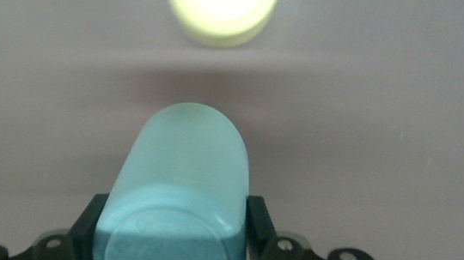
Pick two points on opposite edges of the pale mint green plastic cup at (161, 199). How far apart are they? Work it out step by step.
Real size ≈ 5.5 cm
Opposite edges: (107, 199), (246, 199)
Apparent size = 246 - 107 = 139 px
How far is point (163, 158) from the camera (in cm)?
14.0
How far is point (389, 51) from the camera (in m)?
0.247
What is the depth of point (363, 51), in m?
0.248
